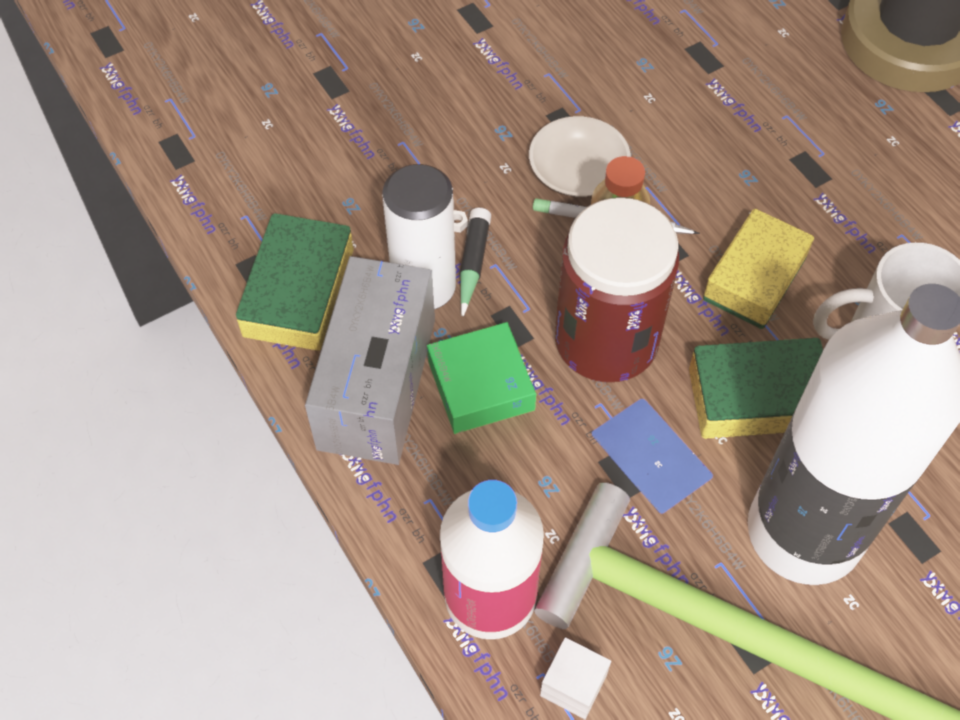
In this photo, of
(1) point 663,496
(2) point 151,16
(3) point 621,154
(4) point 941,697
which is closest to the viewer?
(4) point 941,697

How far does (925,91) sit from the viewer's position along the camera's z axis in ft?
3.79

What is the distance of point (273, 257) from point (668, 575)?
40.9cm

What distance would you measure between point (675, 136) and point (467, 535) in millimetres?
502

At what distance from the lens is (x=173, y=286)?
1.94 meters

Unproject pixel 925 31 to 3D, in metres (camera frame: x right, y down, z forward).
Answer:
(0.403, -0.297, 1.130)

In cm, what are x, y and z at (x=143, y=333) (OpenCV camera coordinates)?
(-52.9, -4.2, 196.3)

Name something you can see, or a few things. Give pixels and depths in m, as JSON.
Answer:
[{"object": "can", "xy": [422, 224], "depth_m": 0.932}, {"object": "sponge", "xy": [751, 384], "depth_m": 0.965}]

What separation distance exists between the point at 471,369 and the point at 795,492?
276 millimetres

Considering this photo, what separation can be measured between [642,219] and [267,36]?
0.48 metres

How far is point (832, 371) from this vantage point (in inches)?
28.90

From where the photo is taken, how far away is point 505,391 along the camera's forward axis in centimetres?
97.0

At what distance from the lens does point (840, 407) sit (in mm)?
728

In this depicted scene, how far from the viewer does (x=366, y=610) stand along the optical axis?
5.696 ft

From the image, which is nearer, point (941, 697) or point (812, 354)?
point (941, 697)

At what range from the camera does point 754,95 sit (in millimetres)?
1161

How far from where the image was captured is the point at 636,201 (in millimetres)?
922

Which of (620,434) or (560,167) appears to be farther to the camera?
(560,167)
